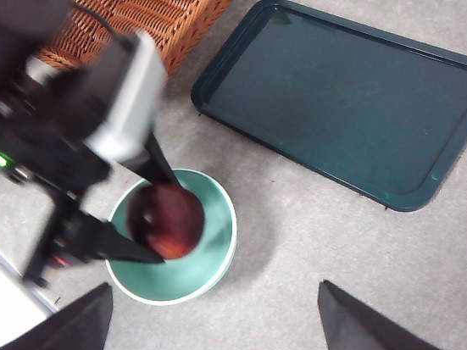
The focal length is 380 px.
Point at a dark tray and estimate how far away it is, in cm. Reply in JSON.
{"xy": [344, 102], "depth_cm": 37.7}
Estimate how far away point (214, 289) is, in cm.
35.1
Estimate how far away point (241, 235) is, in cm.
36.3
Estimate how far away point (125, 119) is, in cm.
19.2
